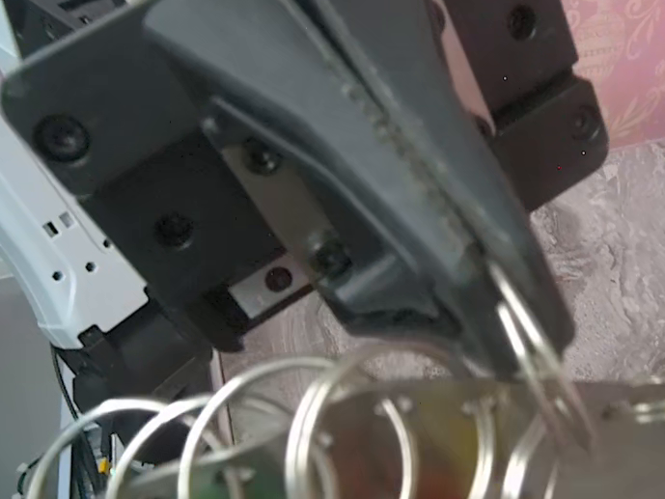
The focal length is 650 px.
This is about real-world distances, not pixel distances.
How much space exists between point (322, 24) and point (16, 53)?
0.213 m

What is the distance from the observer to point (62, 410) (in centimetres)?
63.5

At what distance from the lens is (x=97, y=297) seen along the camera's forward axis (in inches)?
18.34

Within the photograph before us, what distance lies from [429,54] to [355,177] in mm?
20

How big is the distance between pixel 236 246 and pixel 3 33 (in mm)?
187

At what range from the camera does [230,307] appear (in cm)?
15.4

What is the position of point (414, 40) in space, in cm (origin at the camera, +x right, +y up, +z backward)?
(1.2, 2.6, -9.0)

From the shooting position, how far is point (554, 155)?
13.9 centimetres

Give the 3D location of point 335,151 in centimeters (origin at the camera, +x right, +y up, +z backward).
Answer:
(0.1, 1.1, -8.3)

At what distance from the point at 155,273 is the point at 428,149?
8.1 cm

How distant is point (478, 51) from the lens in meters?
0.136

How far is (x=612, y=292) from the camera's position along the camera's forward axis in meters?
0.641

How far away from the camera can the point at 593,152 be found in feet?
0.459

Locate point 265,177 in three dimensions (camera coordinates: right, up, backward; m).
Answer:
(-0.010, 0.012, -0.124)

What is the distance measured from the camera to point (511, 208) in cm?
6.7

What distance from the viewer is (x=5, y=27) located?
285 millimetres
